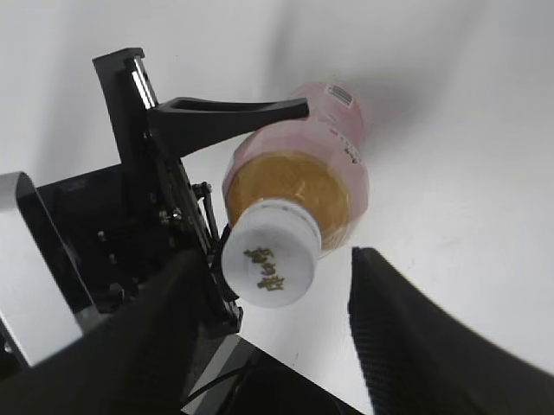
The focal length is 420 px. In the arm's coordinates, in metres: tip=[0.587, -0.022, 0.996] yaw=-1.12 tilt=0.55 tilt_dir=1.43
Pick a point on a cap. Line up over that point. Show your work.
Cap: at (272, 250)
Spot straight below the gripper: (289, 271)
Gap right in the picture ≈ -0.005 m
Gap up in the picture ≈ 0.006 m
Picture right, in the arm's axes = (cos(yaw), sin(yaw)) = (cos(-1.12), sin(-1.12)) = (0.436, -0.900)
Picture up, in the arm's axes = (-sin(yaw), cos(yaw)) = (0.900, 0.436)
Move = gap right × picture right + gap up × picture up = -0.005 × (0.436, -0.900) + 0.006 × (0.900, 0.436) = (0.003, 0.007) m
New position = tip + move = (0.587, -0.022) + (0.003, 0.007) = (0.590, -0.015) m
Distance to move = √(0.003² + 0.007²) = 0.008 m
Lined up already (within 0.02 m)? 0.008 < 0.02, so yes
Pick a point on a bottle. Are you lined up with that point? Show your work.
Bottle: at (295, 183)
Spot straight below the gripper: (289, 271)
Gap right in the picture ≈ -0.012 m
Gap up in the picture ≈ 0.023 m
Picture right, in the arm's axes = (cos(yaw), sin(yaw)) = (cos(-1.12), sin(-1.12)) = (0.436, -0.900)
Picture up, in the arm's axes = (-sin(yaw), cos(yaw)) = (0.900, 0.436)
Move = gap right × picture right + gap up × picture up = -0.012 × (0.436, -0.900) + 0.023 × (0.900, 0.436) = (0.015, 0.021) m
New position = tip + move = (0.587, -0.022) + (0.015, 0.021) = (0.602, -0.001) m
Distance to move = √(0.015² + 0.021²) = 0.026 m
Lined up (within 0.02 m)? 0.026 ≥ 0.02, so no
